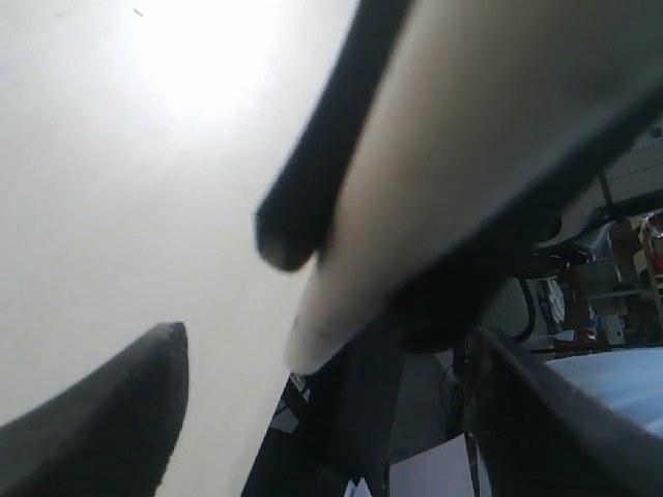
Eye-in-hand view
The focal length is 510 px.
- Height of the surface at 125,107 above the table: 0 millimetres
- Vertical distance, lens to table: 226 millimetres
